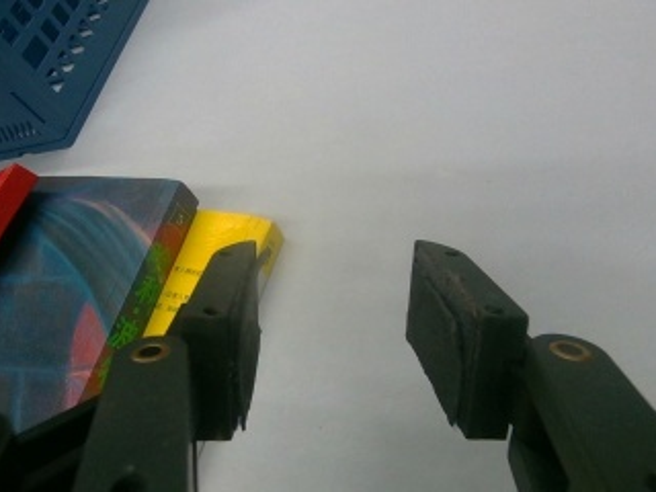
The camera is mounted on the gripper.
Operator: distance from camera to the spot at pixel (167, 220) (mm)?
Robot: 176 millimetres from the camera.
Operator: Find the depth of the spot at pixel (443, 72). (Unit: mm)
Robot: The camera is 217 millimetres from the spot at pixel (443, 72).
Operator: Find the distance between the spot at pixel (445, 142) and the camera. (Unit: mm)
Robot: About 195 millimetres.
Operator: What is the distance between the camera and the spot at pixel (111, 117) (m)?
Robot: Roughly 0.287 metres.
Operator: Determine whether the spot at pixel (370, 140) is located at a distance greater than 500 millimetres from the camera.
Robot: No.
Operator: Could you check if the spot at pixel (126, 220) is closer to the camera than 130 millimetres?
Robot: No.
